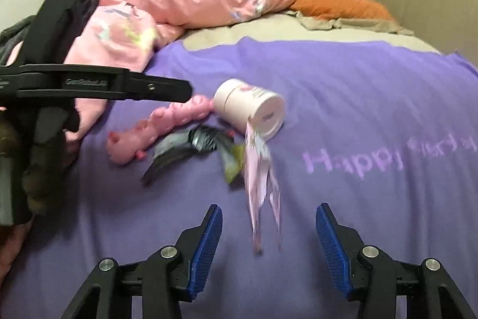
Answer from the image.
What is the longest measurement of the white cup? Report lengths in millimeters. Answer in JSON.

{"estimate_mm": 81}

Compute the norm of the vector from the purple sheet at <418, 156> to the white cup at <239, 101>. Report lengths in millimeters. Answer in JSON.

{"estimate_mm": 198}

Tell me if the white cup would slide into a 100 millimeters opening without touching the sides. Answer in JSON.

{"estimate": true}

